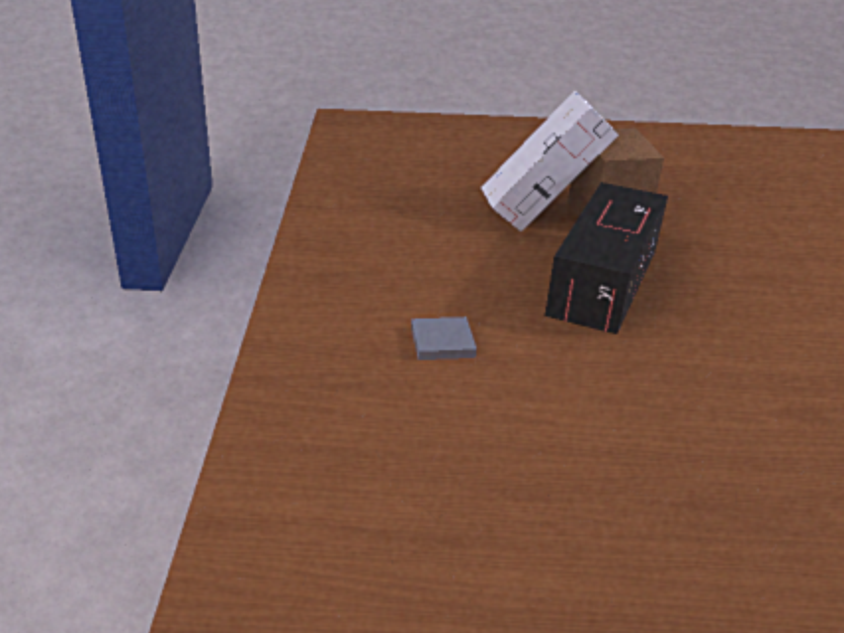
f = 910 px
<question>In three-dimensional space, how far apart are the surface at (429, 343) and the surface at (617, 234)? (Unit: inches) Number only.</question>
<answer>7.7</answer>
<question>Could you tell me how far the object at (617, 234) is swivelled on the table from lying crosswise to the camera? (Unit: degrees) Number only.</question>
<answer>67</answer>
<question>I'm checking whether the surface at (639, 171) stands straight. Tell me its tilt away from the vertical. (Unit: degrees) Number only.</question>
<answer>0</answer>
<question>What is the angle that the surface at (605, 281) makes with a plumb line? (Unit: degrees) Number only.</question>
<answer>0</answer>
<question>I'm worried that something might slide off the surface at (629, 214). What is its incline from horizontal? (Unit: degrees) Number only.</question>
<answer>0</answer>
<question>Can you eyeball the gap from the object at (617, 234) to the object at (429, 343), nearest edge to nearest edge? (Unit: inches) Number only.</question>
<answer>2.8</answer>
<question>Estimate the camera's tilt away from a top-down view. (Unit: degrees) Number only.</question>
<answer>57</answer>
